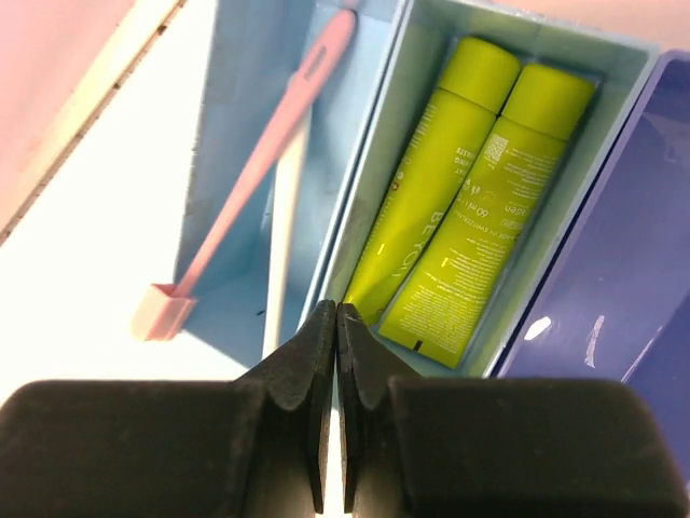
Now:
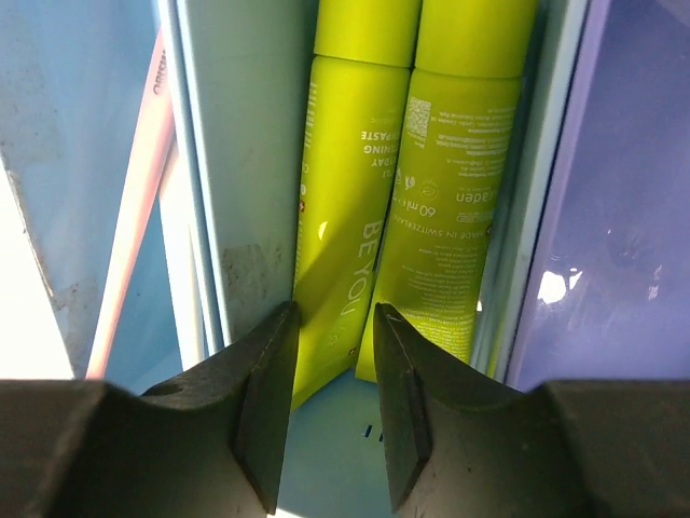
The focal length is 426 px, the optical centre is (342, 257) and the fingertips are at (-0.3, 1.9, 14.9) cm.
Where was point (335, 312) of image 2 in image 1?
[389, 272]
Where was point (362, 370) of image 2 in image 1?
[387, 328]
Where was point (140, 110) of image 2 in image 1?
[288, 88]
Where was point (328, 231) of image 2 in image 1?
[409, 209]
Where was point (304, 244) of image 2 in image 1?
[388, 214]
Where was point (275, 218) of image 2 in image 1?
[371, 189]
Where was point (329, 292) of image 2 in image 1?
[392, 255]
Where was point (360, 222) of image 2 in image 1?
[431, 209]
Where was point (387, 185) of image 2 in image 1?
[457, 188]
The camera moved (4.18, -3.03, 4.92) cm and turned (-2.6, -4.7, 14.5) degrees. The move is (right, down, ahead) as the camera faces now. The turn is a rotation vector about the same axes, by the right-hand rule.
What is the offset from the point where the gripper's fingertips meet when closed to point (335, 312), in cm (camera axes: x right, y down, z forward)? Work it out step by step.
Same point in image 1: (389, 272)
Lens distortion: small
Without the rotation = (389, 272) rotated by (2.6, 4.7, -14.5) degrees = (424, 236)
Shift in x = 424 - 335 = 89 px
Pixels from centre = 424 - 342 = 82 px
Depth = (focal length * move right - pixels from centre * move ahead) / shift = (426 * 4.18 - 82 * 4.92) / 89 = (1780.68 - 403.44) / 89 = 1377.24 / 89 = 15.5 cm
Right of the camera = (x - centre x) * depth / focal length = (335 - 342) * 15.5 / 426 = -0.3 cm
Down from the camera = (y - centre y) * depth / focal length = (312 - 257) * 15.5 / 426 = 2.0 cm
From the fingertips = (right, down, depth) - fingertips = (-0.3, 2.0, 15.5) - (-0.3, 1.9, 14.9) = (0.0, 0.1, 0.6) cm
Between the fingers? yes
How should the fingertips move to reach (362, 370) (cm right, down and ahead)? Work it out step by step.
Same point in image 1: (387, 328)
Lens distortion: small
Without the rotation = (387, 328) rotated by (2.6, 4.7, -14.5) degrees = (436, 291)
Shift in y = 291 - 370 = -79 px
Pixels from centre = 291 - 257 = 34 px
Depth = (focal length * move down - pixels from centre * move ahead) / shift = (426 * (-3.03) - 34 * 4.92) / (-79) = (-1290.78 - 167.28) / (-79) = -1458.06 / (-79) = 18.5 cm
Right of the camera = (x - centre x) * depth / focal length = (362 - 342) * 18.5 / 426 = 0.9 cm
Down from the camera = (y - centre y) * depth / focal length = (370 - 257) * 18.5 / 426 = 4.9 cm
From the fingertips = (right, down, depth) - fingertips = (0.9, 4.9, 18.5) - (-0.3, 1.9, 14.9) = (1.2, 3.0, 3.6) cm
Between the fingers? no
